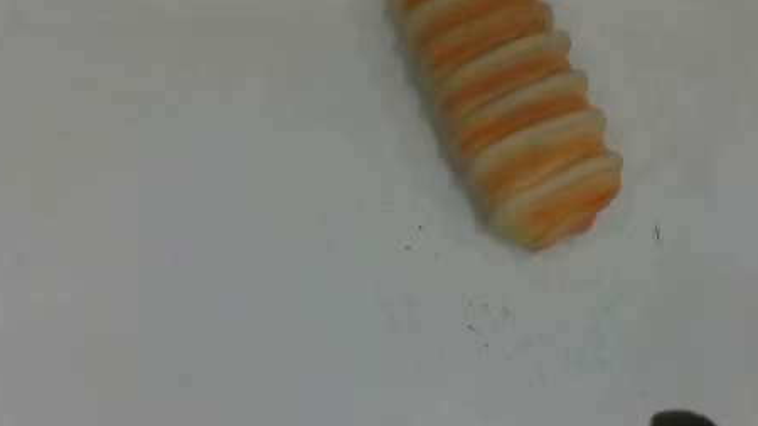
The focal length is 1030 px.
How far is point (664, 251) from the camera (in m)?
0.445
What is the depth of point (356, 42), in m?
0.445
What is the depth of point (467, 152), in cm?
41.4
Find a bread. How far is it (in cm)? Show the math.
Location: (507, 96)
Edge pixels: (432, 105), (568, 46)
Span in the image = √((568 - 432)² + (105 - 46)²) = 148 px
Physical span ≈ 6.1 cm
Distance from the camera = focal length × physical span / span in the image = 1030 × 6.1 / 148 = 42.5 cm
